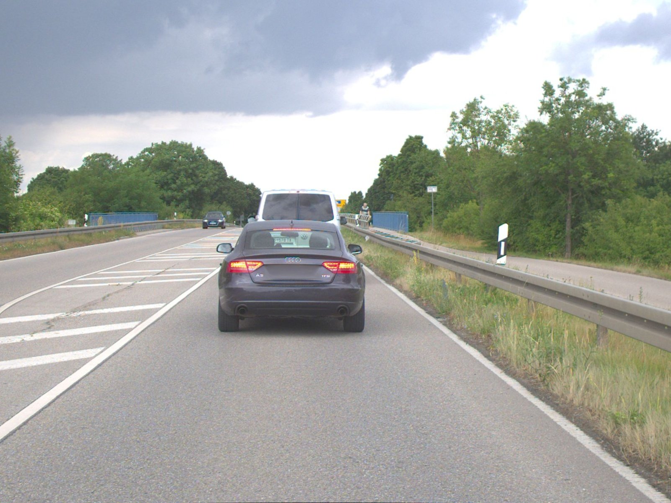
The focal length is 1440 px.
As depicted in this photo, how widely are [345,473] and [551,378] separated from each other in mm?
4361

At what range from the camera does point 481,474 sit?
8.36 m

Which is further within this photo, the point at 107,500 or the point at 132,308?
the point at 132,308

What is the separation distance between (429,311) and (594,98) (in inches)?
1062

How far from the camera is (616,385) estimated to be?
414 inches

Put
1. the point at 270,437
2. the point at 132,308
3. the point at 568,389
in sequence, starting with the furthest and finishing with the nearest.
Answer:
1. the point at 132,308
2. the point at 568,389
3. the point at 270,437

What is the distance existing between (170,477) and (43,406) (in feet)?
10.2

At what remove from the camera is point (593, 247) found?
144 ft

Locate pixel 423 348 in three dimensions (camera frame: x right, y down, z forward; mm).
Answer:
(964, 1066, 15811)

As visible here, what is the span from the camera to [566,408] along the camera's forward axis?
11.1 meters

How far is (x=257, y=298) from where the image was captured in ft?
55.7

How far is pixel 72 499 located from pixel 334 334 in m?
9.97

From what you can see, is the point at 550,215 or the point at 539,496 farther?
the point at 550,215

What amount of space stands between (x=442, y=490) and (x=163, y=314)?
13039 millimetres

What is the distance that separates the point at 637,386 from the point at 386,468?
9.21 ft

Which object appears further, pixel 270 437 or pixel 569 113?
pixel 569 113

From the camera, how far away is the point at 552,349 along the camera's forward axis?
13744mm

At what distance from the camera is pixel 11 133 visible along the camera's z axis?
61269mm

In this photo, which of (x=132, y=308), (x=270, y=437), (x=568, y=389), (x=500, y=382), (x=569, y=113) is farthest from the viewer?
(x=569, y=113)

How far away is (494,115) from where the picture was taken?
62710 mm

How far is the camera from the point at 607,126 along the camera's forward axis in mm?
46085

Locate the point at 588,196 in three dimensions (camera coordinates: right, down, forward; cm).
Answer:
(848, -184, 4832)

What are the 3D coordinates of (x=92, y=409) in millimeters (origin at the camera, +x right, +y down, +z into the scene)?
(-1851, 1196, 10936)
